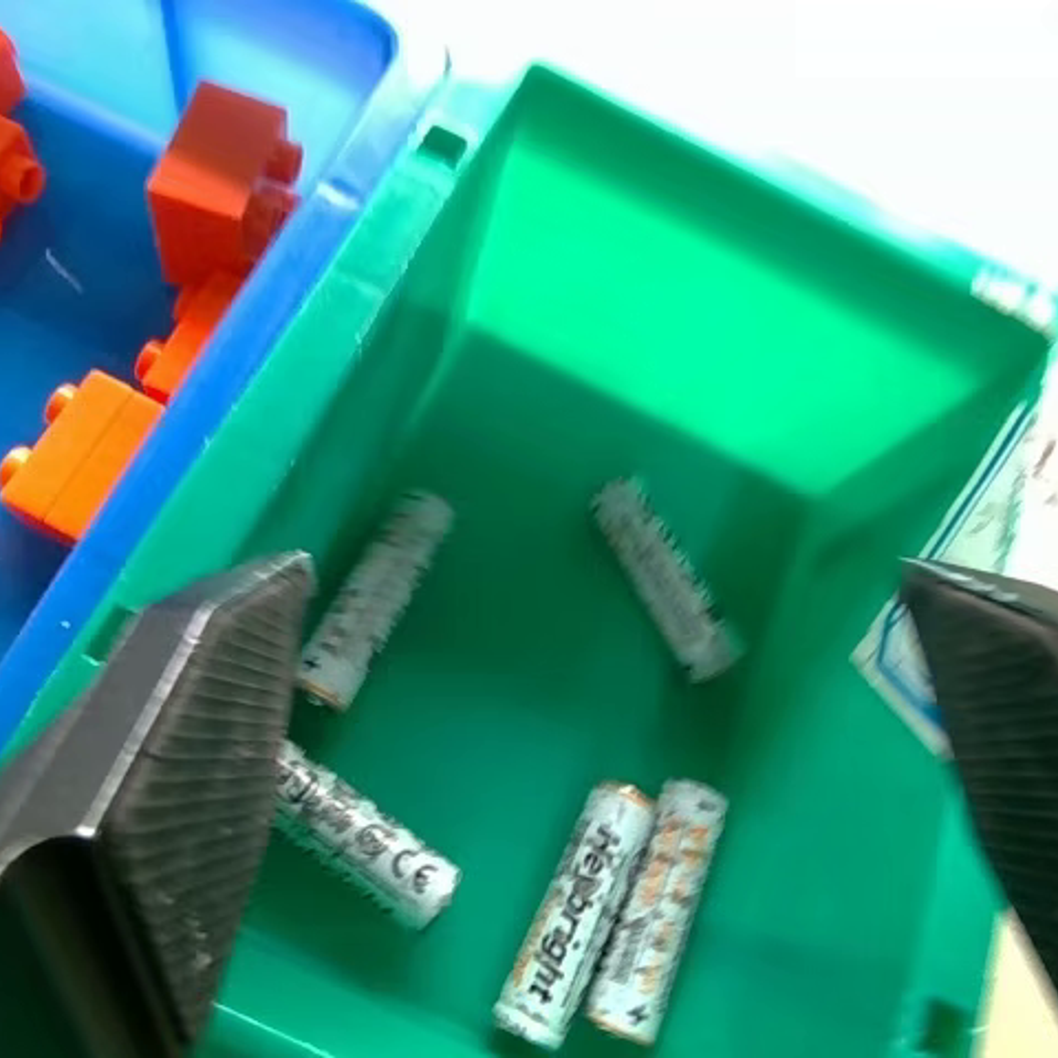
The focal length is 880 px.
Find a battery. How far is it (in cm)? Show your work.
Pixel: (554, 964)
Endpoints: (545, 898), (609, 927)
Size in pixels = sqrt((609 - 545)**2 + (927 - 898)**2) = 70 px
Real size ~ 1.3 cm
Depth = focal length * real size / size in pixels = 880 * 1.3 / 70 = 16.3 cm
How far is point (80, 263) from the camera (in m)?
0.196
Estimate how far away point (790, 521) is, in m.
0.216
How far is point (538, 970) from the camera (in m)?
0.160
